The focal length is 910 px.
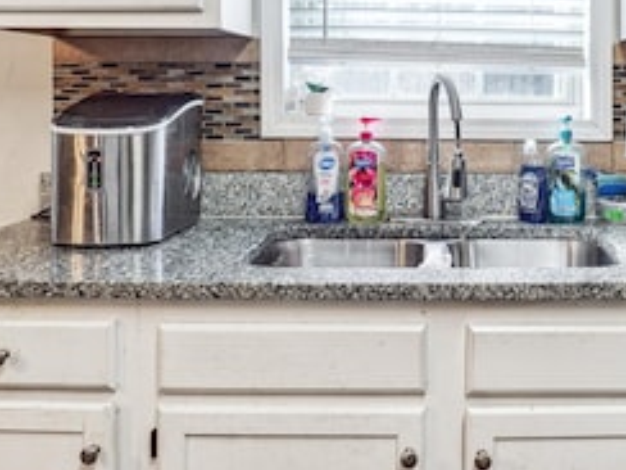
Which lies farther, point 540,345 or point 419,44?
point 419,44

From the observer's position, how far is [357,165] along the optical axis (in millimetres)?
2068

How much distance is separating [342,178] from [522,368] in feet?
2.56

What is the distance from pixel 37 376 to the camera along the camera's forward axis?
161cm

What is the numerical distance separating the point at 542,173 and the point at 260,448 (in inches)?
35.5

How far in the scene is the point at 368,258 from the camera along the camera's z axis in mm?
2064

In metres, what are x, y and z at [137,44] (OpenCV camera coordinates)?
(-0.42, -0.46, 2.24)

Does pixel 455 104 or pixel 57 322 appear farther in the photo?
pixel 455 104

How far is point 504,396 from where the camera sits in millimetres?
1524

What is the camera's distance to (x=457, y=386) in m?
1.54

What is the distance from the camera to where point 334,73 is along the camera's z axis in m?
2.24

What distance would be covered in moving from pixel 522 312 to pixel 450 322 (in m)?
0.12

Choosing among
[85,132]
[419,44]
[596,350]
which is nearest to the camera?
[596,350]

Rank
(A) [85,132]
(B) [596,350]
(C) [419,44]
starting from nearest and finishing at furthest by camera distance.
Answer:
(B) [596,350]
(A) [85,132]
(C) [419,44]

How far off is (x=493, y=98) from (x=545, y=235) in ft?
1.31

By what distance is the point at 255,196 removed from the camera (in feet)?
7.25

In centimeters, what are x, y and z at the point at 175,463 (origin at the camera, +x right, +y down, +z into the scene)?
(-21, 37, 160)

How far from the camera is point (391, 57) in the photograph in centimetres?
221

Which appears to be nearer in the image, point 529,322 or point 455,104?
point 529,322

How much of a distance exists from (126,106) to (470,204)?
2.64ft

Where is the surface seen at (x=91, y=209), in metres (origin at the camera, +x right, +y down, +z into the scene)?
(-0.41, -0.06, 1.82)

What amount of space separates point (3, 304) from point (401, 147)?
98 centimetres

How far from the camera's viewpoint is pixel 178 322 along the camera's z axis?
5.18 feet
